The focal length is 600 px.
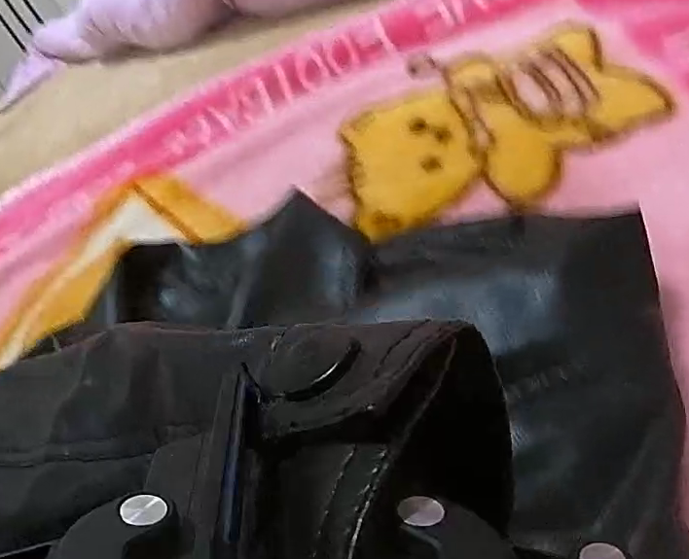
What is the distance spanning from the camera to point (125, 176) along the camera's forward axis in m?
0.545

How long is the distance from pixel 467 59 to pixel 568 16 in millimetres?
89

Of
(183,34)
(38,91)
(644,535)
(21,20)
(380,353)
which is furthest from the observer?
(21,20)

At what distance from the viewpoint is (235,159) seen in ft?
1.563

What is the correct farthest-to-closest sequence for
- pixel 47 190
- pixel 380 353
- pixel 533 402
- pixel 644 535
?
pixel 47 190 > pixel 533 402 > pixel 644 535 > pixel 380 353

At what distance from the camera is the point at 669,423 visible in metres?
0.167

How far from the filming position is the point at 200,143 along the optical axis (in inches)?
20.51

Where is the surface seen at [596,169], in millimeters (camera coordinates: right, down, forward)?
(132, -55, 289)

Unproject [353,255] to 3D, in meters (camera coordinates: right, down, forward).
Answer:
(0.005, -0.012, 0.296)

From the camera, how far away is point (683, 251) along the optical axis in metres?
0.230

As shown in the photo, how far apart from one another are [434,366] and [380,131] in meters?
0.321

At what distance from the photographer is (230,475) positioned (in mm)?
86

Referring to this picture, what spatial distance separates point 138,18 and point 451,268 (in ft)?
2.862

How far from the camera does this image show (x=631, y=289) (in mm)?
195

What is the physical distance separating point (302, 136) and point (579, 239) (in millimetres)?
291

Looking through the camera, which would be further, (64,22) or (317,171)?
(64,22)

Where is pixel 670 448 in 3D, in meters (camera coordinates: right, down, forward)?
(0.103, 0.053, 0.162)

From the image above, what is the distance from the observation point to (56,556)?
6.6cm

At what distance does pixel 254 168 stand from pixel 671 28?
0.328 meters

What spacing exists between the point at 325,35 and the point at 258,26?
1.099ft

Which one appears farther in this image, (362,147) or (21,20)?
(21,20)

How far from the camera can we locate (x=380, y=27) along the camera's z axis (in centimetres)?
49.3

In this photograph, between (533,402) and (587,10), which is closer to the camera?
(533,402)
